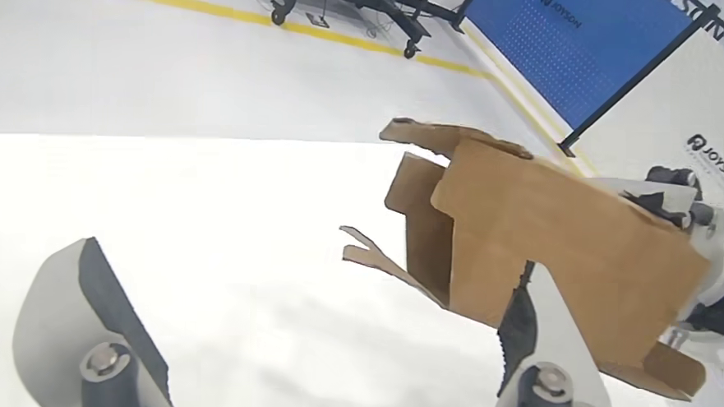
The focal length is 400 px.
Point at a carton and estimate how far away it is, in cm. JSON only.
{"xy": [491, 211], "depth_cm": 16.9}
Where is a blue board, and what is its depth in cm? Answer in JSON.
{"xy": [569, 16], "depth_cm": 280.0}
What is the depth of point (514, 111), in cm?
291.5
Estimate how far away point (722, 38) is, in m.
2.22
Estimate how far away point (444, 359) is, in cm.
41.6
